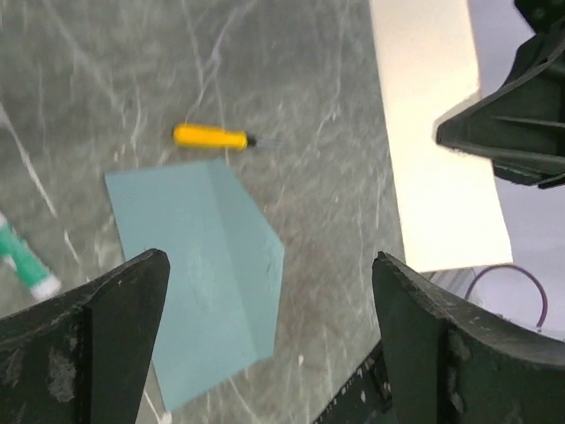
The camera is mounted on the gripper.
Q1. Camera-to-letter at <425, 76> range in centimetres? Roughly is fine. Reply in plain English.
A1. Around 25cm.

Q2. How far back from the lens is the spot at pixel <173, 418> in centimetres? Roughly is fine. Reply in plain English.
A2. About 39cm.

Q3. farther from camera: the spot at pixel <471, 48> than the spot at pixel <231, 281>? (yes/no)
A3. No.

Q4. From the camera's point of view, is the spot at pixel <230, 26> more than 20cm away? (yes/no)
A4. Yes.

Q5. How far from the camera would you say the spot at pixel <437, 244> is in centimetres? Roughly is fine. Reply in plain English.
A5. 23cm.

